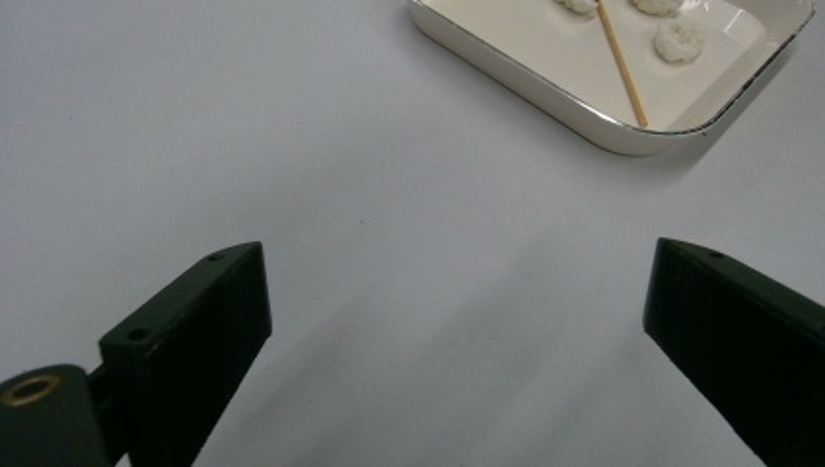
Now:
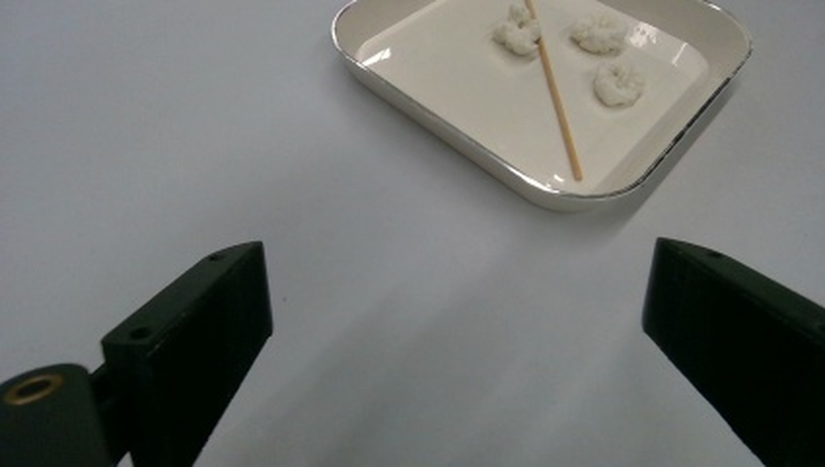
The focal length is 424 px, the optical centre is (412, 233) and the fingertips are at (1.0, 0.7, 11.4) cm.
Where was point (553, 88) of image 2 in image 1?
[614, 44]
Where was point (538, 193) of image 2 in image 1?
[610, 130]
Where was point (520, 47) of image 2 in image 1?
[581, 5]
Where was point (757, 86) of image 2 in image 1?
[816, 51]
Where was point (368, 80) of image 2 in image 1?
[436, 27]
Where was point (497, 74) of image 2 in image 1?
[558, 30]
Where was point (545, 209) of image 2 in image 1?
[612, 152]
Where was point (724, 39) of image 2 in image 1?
[784, 4]
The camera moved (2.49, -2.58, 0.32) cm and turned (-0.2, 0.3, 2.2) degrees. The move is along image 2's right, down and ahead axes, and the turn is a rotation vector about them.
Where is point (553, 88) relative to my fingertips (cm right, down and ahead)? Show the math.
Match in image 1: (614, 44)
Lens distortion: small
Without the rotation = (614, 44) rotated by (0.2, -0.3, -2.2) degrees = (604, 35)
Shift in y = 35 - 88 = -53 px
Pixels from centre = 35 - 233 = -198 px
Depth = (focal length × move down - pixels from centre × move ahead) / shift = (424 × (-2.58) - (-198) × 0.32) / (-53) = (-1093.92 - (-63.36)) / (-53) = -1030.56 / (-53) = 19.4 cm
Right of the camera = (x - centre x) × depth / focal length = (553 - 412) × 19.4 / 424 = 6.5 cm
Down from the camera = (y - centre y) × depth / focal length = (88 - 233) × 19.4 / 424 = -6.6 cm
From the fingertips = (right, down, depth) - fingertips = (6.5, -6.6, 19.4) - (1.0, 0.7, 11.4) = (5.5, -7.3, 8.0) cm
Between the fingers? no
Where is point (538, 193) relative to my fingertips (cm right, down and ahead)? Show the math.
Match in image 1: (610, 130)
Lens distortion: small
Without the rotation = (610, 130) rotated by (0.2, -0.3, -2.2) degrees = (603, 121)
Shift in y = 121 - 193 = -72 px
Pixels from centre = 121 - 233 = -112 px
Depth = (focal length × move down - pixels from centre × move ahead) / shift = (424 × (-2.58) - (-112) × 0.32) / (-72) = (-1093.92 - (-35.84)) / (-72) = -1058.08 / (-72) = 14.7 cm
Right of the camera = (x - centre x) × depth / focal length = (538 - 412) × 14.7 / 424 = 4.4 cm
Down from the camera = (y - centre y) × depth / focal length = (193 - 233) × 14.7 / 424 = -1.4 cm
From the fingertips = (right, down, depth) - fingertips = (4.4, -1.4, 14.7) - (1.0, 0.7, 11.4) = (3.4, -2.1, 3.3) cm
Between the fingers? no
